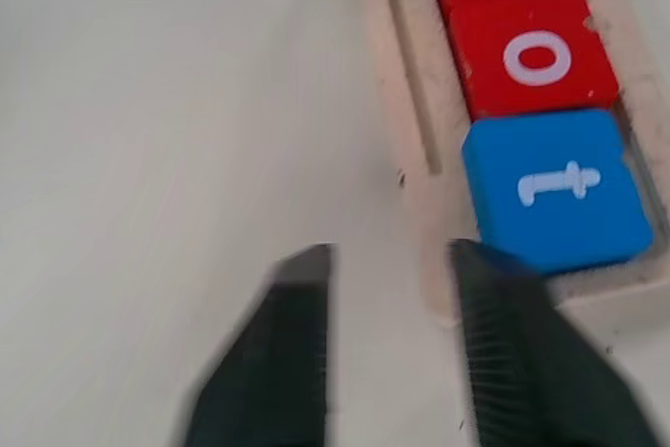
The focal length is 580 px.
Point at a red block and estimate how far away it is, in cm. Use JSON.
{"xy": [529, 53], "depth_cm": 11.9}
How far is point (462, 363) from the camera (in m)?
0.11
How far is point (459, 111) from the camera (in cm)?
12.3
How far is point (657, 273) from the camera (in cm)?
10.8
